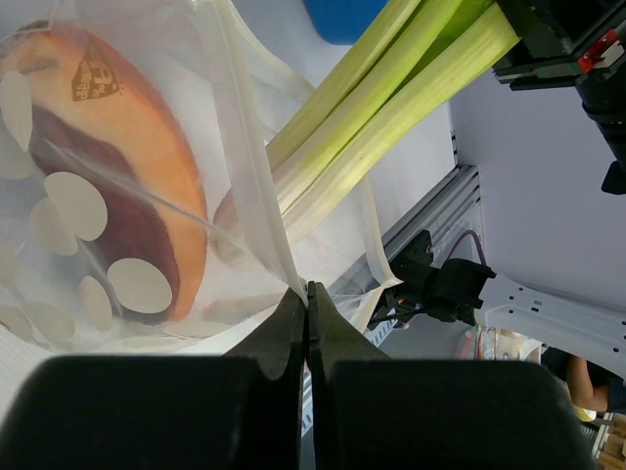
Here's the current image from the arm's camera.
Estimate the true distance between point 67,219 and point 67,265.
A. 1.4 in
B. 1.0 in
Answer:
A
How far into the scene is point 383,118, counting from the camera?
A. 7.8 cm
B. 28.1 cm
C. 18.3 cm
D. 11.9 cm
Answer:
C
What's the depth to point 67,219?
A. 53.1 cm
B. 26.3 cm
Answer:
B
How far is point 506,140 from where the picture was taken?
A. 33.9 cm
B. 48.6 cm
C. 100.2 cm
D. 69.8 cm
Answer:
D
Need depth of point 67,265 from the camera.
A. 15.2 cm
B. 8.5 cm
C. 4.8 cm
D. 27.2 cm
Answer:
D
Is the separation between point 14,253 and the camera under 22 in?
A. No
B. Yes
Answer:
B
